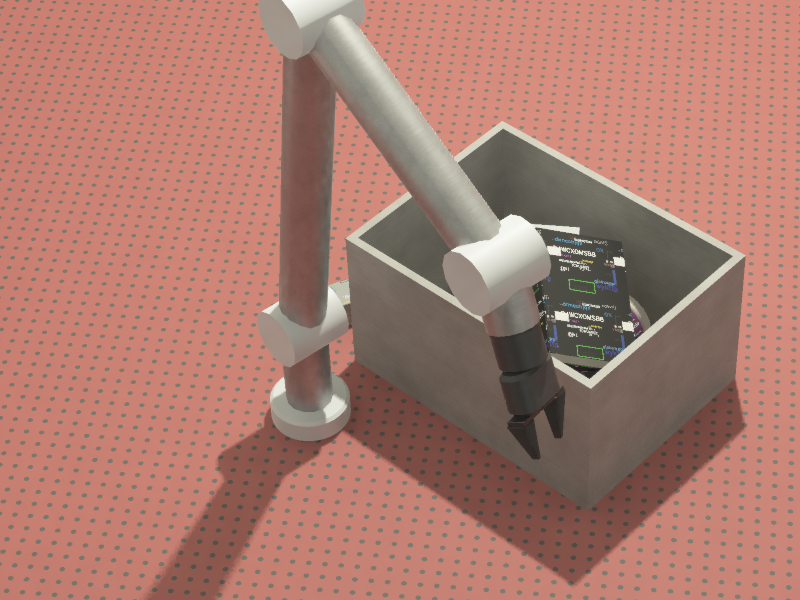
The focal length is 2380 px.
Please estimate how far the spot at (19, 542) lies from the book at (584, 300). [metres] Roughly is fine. 0.8 m.
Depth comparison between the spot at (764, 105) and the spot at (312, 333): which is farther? The spot at (764, 105).
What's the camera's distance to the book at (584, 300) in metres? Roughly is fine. 3.0 m.
